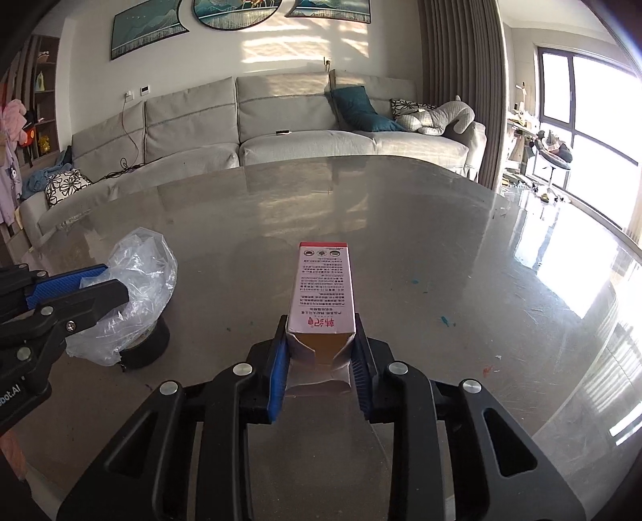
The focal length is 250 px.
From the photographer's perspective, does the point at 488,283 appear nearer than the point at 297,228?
Yes

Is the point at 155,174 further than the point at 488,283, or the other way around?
the point at 155,174

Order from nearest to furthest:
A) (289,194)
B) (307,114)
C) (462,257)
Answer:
(462,257) → (289,194) → (307,114)

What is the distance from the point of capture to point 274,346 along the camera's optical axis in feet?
0.31

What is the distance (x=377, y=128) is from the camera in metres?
1.37

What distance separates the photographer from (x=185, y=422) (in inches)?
2.33

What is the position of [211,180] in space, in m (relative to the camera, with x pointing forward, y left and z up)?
(0.512, 0.253, 0.193)

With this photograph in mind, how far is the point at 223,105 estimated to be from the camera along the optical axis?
1.41 m

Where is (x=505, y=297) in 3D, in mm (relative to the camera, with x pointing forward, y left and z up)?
(171, -162, -30)

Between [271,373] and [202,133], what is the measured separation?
5.968ft

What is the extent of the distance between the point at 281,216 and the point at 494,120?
200.5 cm

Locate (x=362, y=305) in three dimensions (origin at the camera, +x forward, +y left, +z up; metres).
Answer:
(0.176, -0.030, -0.031)

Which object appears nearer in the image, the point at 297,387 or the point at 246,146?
the point at 297,387

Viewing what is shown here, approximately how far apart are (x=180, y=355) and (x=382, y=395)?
13.5cm

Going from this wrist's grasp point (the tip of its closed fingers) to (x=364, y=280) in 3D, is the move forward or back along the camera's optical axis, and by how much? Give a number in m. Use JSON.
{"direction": "forward", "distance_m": 0.070}

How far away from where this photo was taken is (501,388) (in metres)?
0.11

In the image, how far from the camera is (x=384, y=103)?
5.465 feet

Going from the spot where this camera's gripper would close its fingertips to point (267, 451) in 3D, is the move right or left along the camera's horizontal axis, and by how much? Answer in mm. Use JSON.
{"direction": "left", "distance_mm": 27}

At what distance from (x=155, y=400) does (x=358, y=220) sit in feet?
0.90

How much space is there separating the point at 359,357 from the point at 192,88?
6.776 ft

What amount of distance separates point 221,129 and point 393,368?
71.92 inches

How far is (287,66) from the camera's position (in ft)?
5.12

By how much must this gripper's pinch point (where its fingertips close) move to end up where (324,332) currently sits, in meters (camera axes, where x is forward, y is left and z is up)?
(-0.031, 0.000, 0.008)

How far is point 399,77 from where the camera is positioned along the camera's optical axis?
180.1 cm

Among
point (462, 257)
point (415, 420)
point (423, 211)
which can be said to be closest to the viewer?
point (415, 420)

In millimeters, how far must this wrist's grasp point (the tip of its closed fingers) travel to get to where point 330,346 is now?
29

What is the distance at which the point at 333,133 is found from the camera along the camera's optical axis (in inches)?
48.82
